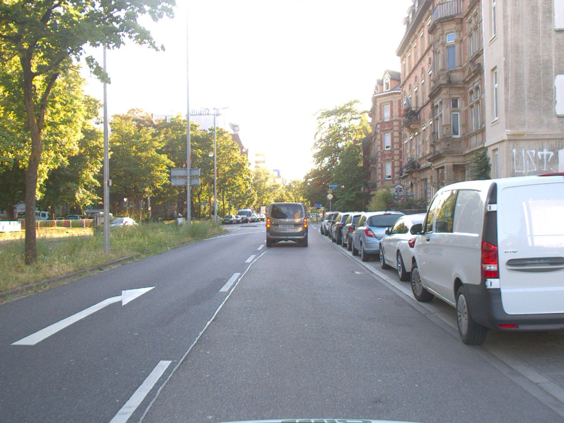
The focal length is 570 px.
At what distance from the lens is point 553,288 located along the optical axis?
5.78 meters

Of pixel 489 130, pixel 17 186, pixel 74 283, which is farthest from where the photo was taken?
pixel 17 186

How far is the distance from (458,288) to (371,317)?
161cm

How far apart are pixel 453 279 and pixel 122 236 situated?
17.6 metres

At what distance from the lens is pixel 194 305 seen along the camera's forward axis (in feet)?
30.1

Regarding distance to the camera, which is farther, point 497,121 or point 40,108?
point 497,121

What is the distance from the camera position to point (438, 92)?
3358 centimetres

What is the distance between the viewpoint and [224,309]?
352 inches

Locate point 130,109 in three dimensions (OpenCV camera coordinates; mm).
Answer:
(-20913, -13420, 79306)

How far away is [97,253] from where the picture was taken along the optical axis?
58.5ft

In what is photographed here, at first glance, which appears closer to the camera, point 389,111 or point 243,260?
point 243,260

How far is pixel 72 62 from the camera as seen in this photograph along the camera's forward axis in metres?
13.7

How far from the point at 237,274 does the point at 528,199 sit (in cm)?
898

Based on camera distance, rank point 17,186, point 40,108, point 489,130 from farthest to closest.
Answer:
1. point 17,186
2. point 489,130
3. point 40,108

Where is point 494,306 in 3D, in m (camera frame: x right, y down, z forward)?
(2.19, 0.93, 5.81)

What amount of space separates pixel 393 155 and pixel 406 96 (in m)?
20.3

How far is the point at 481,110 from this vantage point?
29.1 m

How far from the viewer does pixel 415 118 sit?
4747 cm

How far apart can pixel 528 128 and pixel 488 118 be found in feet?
9.02

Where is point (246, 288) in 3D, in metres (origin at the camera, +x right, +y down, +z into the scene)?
(-0.70, 1.46, 11.41)

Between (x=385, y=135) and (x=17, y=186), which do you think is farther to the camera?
(x=385, y=135)

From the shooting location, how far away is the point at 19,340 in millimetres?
6736

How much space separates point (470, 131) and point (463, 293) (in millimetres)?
26354
